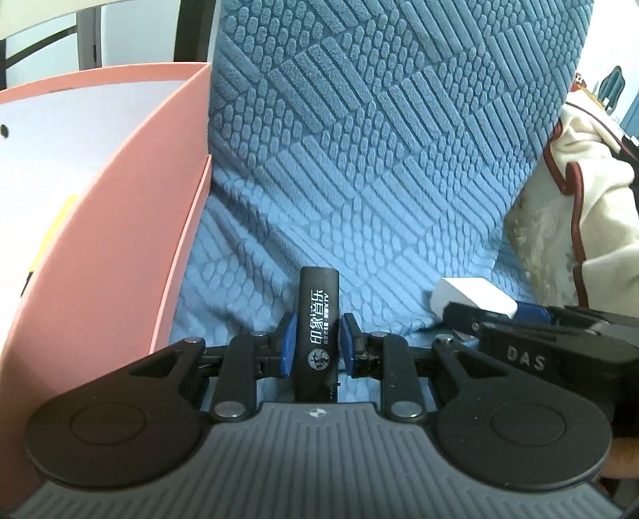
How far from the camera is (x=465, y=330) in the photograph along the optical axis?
17.0 centimetres

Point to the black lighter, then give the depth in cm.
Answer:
[318,331], 15.3 cm

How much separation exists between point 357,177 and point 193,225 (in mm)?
146

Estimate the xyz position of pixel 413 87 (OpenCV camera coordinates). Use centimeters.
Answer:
(7.9, -14.2, 22.5)

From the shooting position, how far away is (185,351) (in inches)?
3.40

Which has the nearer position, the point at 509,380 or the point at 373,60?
the point at 509,380

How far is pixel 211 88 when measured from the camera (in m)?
0.20

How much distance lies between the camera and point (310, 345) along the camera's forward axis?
147mm

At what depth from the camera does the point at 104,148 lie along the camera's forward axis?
0.693 ft

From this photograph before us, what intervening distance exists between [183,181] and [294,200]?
11.5 cm

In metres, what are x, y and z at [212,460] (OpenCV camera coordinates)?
(-0.020, 0.039, 0.043)

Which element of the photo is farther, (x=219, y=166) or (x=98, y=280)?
(x=219, y=166)

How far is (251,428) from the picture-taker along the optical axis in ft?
0.17

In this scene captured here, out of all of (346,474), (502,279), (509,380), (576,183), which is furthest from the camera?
(502,279)

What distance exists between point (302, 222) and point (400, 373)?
19.8 cm

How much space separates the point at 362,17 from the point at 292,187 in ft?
0.53

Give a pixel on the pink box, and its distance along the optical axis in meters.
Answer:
(132,223), 0.105 meters

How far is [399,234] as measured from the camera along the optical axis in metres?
0.27

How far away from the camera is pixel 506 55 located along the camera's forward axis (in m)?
0.20
